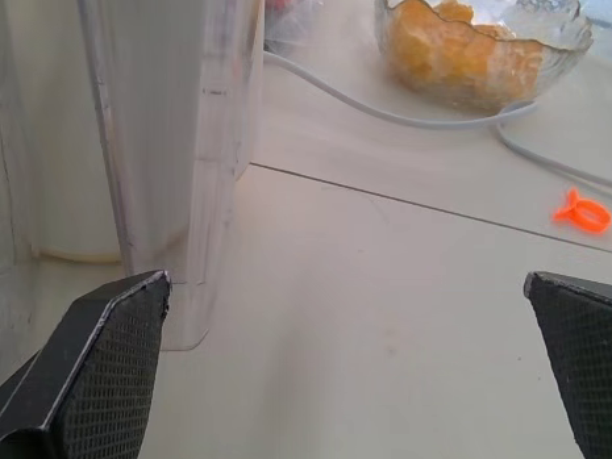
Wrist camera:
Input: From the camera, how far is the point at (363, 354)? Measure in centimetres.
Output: 21.4 centimetres
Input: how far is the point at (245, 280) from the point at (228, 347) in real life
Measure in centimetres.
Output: 3.6 centimetres
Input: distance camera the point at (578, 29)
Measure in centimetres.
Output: 39.5 centimetres
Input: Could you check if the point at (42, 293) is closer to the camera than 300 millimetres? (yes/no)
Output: yes
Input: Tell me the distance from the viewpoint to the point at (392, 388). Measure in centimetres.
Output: 20.5 centimetres
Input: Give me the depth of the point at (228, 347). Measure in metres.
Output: 0.199 metres
